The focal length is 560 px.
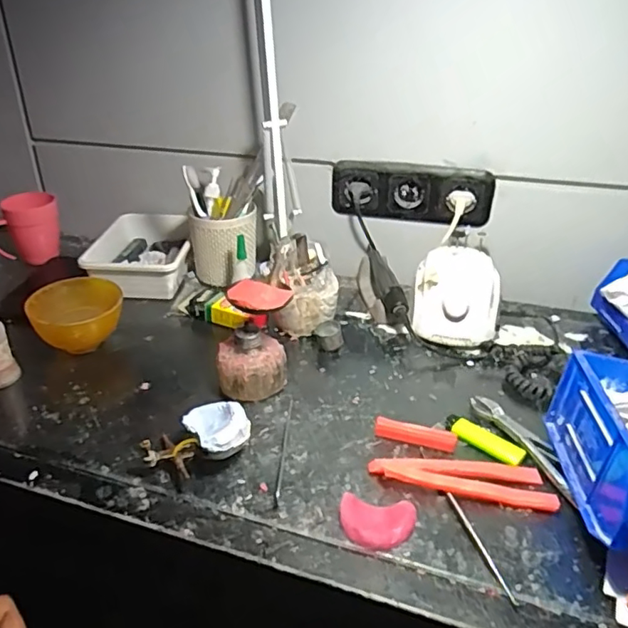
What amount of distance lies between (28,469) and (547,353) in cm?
57.4

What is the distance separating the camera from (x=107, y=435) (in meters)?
0.561

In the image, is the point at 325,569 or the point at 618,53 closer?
the point at 325,569

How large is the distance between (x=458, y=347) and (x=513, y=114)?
1.085 ft

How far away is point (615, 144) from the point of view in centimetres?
74.7

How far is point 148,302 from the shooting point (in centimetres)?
77.2

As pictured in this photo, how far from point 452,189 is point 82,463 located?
567mm

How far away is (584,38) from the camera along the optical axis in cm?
68.9

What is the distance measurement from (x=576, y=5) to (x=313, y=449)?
23.40 inches

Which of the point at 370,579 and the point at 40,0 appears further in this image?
the point at 40,0

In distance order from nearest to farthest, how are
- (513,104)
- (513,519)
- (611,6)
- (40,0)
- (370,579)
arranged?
(370,579) → (513,519) → (611,6) → (513,104) → (40,0)

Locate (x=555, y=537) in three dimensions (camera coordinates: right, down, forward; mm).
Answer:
(195, 183, 480)

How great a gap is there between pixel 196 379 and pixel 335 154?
1.307 ft

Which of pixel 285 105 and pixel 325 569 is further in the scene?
pixel 285 105

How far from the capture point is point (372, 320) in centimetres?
75.1

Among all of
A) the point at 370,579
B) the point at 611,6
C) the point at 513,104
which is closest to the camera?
the point at 370,579

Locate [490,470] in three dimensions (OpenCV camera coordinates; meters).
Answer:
(0.159, 0.141, 0.527)

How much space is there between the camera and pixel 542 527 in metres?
0.488

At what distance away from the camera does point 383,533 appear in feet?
1.545

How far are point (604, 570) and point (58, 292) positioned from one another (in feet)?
2.077

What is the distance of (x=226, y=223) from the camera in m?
0.755

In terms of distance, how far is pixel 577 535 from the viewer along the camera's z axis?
19.06 inches

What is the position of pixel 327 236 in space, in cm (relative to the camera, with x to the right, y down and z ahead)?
(1.8, -11.9, 85.3)
